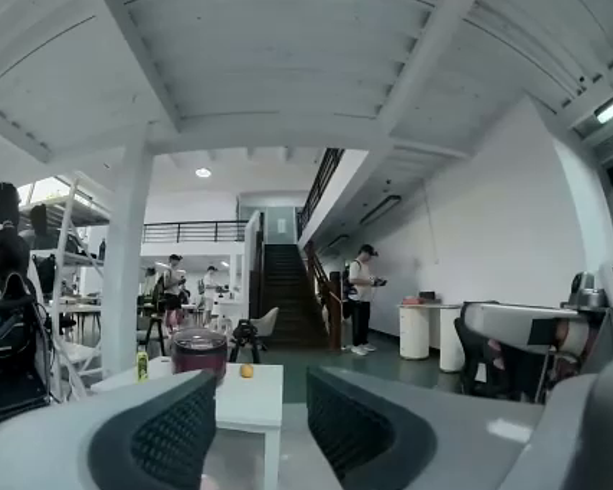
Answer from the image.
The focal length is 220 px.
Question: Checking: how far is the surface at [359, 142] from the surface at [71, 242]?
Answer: Roughly 2.77m.

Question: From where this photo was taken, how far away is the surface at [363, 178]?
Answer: 2.84m from the camera.

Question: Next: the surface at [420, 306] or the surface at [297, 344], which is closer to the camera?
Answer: The surface at [420, 306] is closer.

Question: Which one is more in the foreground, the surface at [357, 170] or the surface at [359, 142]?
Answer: The surface at [359, 142] is closer to the camera.

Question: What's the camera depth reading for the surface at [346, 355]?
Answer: Its depth is about 3.05m.

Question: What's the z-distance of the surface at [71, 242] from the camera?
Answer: I'd say 1.12m.

